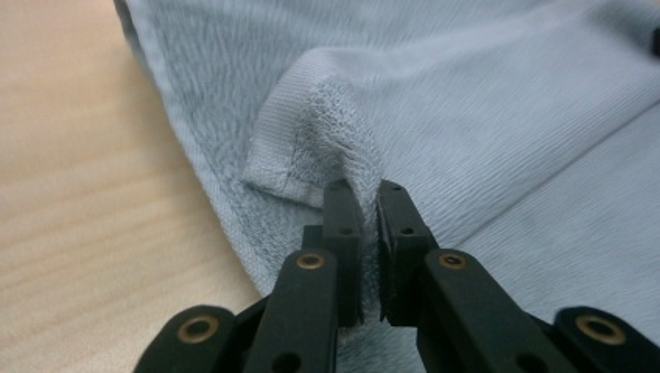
How much further away from here is the point at [498, 266] than the point at [358, 294]? A rough figure will do. 0.07 meters
Is the point at [198, 168] set back farther from the camera than the point at [59, 73]? Yes or no? No
Please give distance of the point at [312, 122] from the point at [358, 294]. A rough figure will do. 0.06 meters
farther from camera: the point at [526, 151] than the point at [312, 122]? Yes or no? Yes
If I drew a straight line from the point at [526, 151] to the point at [198, 168], how long would it be? A rough figure will do. 0.16 meters
What is the distance between the camera and the point at [221, 156]? A rough figure will do. 0.12 meters
